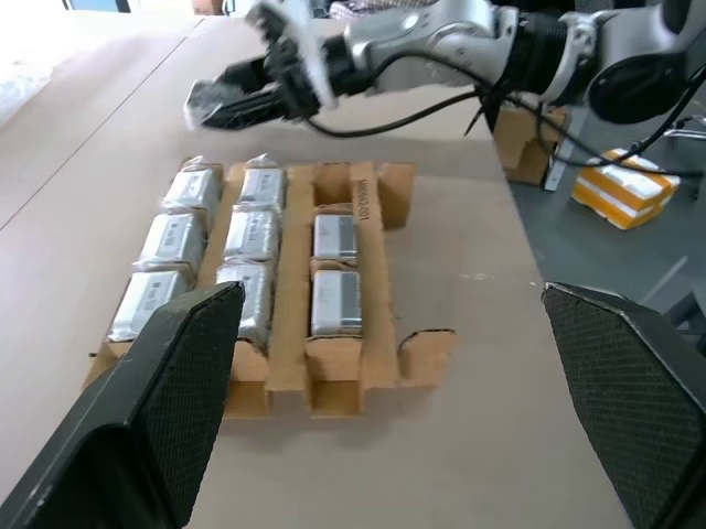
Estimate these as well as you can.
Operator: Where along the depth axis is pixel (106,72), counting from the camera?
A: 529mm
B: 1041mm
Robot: A
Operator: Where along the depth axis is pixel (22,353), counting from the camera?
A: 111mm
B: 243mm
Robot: B
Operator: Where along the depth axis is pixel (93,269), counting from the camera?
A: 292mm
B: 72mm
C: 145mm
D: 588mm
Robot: A
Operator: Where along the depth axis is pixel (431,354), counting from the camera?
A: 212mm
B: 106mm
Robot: A
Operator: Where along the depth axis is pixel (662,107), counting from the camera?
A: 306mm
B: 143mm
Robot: A
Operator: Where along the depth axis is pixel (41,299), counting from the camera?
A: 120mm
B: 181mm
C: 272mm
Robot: C
